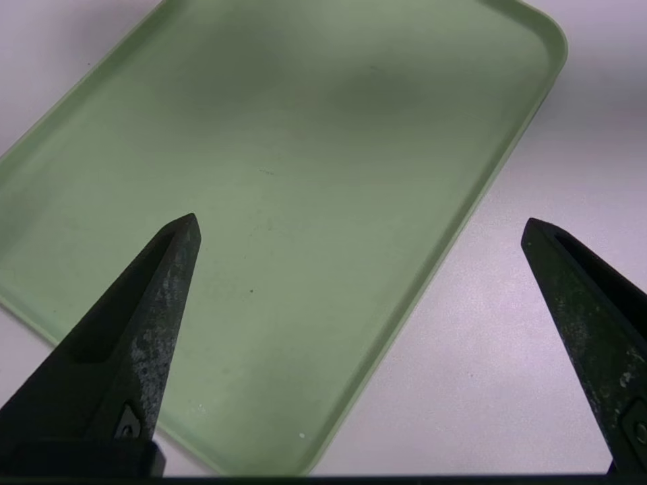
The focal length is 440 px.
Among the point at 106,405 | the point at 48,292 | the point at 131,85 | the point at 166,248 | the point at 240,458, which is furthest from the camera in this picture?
the point at 131,85

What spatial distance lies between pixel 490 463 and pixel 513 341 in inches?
2.78

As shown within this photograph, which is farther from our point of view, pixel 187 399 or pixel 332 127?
pixel 332 127

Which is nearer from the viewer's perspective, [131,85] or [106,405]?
[106,405]

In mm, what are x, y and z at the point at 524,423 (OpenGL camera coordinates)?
(116, -105, -248)

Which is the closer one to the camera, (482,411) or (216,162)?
(482,411)

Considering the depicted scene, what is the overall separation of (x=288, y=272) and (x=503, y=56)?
227 mm

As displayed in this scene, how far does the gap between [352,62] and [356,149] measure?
2.82 inches

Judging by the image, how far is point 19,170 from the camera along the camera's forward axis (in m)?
0.286

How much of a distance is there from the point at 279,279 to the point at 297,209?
1.87 inches

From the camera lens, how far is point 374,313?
264 mm

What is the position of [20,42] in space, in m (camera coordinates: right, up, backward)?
(-0.224, 0.148, -0.320)

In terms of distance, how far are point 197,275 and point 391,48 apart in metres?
0.215

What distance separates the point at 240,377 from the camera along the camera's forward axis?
0.251 metres

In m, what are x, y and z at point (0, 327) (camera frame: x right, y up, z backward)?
(-0.194, -0.051, -0.259)

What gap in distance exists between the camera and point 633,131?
30.7cm

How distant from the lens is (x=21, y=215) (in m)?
0.278

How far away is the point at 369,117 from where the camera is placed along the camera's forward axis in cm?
30.4

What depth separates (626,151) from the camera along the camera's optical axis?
302mm

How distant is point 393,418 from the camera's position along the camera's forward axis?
24.7 centimetres

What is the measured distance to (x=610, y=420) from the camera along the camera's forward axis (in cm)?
8.5

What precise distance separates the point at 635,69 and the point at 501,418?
0.909 feet

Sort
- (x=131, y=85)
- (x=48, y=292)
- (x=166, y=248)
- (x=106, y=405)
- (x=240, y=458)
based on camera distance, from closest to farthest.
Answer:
(x=106, y=405)
(x=166, y=248)
(x=240, y=458)
(x=48, y=292)
(x=131, y=85)
